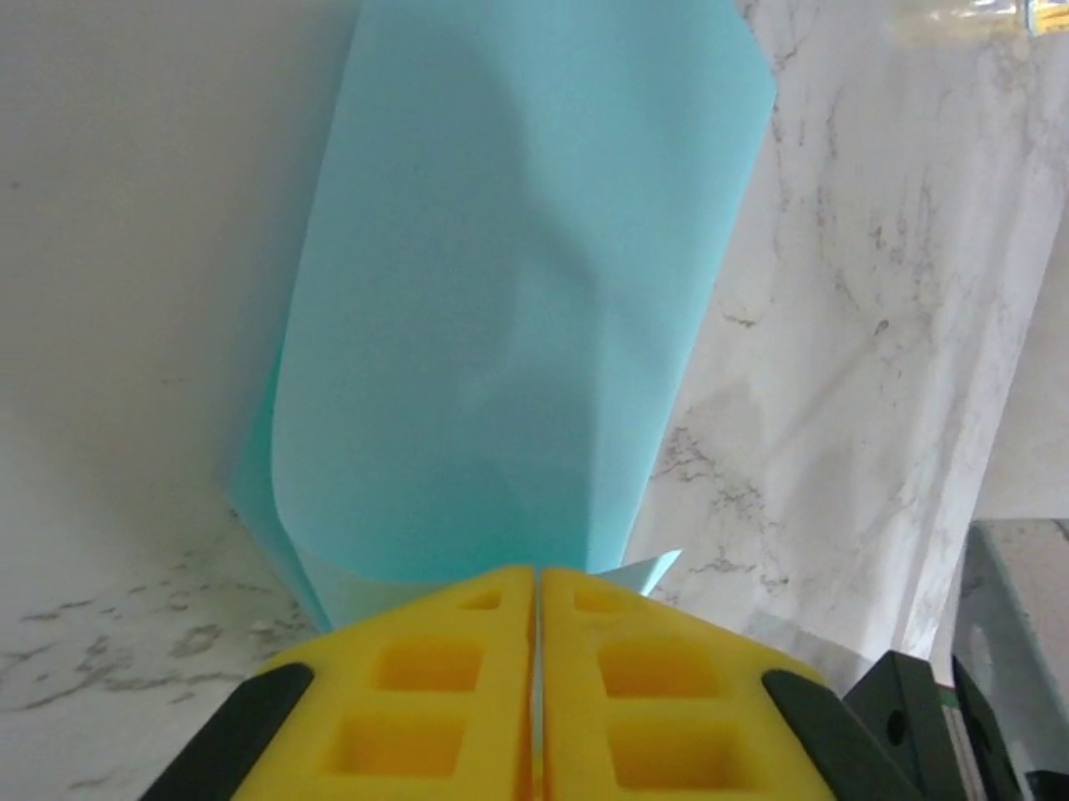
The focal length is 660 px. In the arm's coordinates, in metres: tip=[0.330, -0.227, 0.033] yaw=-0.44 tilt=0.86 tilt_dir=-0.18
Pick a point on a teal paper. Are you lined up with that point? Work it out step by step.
Teal paper: at (537, 162)
Going straight down, the gripper lands at: (437, 544)
Gap right in the image ≈ 0.024 m
Gap up in the image ≈ 0.061 m
Image right, in the arm's axes = (cos(yaw), sin(yaw)) = (cos(-0.44), sin(-0.44)) = (0.905, -0.426)
Image up, in the arm's axes = (-sin(yaw), cos(yaw)) = (0.426, 0.905)
Move = gap right × image right + gap up × image up = 0.024 × (0.905, -0.426) + 0.061 × (0.426, 0.905) = (0.048, 0.045) m
New position = tip + move = (0.330, -0.227) + (0.048, 0.045) = (0.378, -0.182) m
Distance to move = √(0.048² + 0.045²) = 0.066 m
Lined up (within 0.02 m)? 0.066 ≥ 0.02, so no
